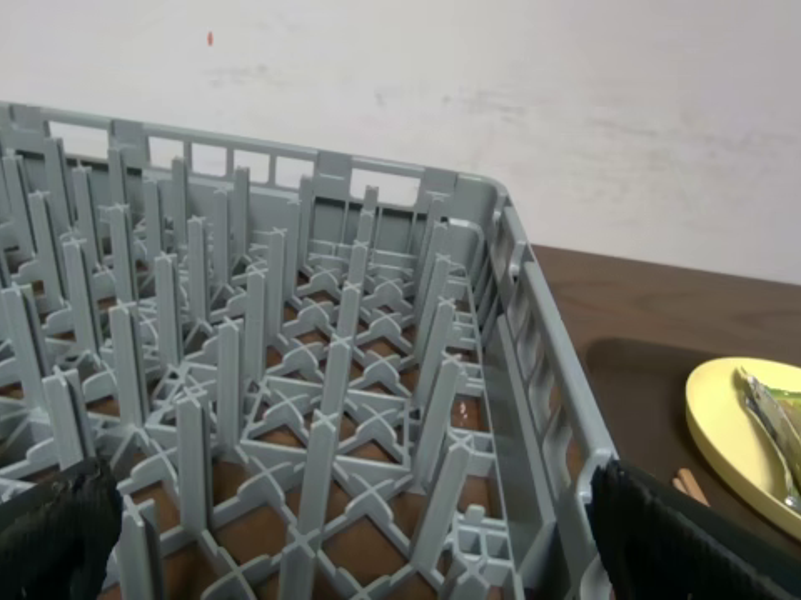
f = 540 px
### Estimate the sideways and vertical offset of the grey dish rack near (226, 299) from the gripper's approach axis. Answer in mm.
98 left, 115 down

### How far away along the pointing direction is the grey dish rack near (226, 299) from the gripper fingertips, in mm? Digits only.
314

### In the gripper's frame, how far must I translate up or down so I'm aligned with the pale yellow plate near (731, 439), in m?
0.164 down

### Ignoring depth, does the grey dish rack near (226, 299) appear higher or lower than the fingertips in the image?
higher

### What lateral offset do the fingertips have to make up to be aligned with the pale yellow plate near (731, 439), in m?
0.250 right

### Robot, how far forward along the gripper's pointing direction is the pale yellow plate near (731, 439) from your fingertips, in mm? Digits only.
206

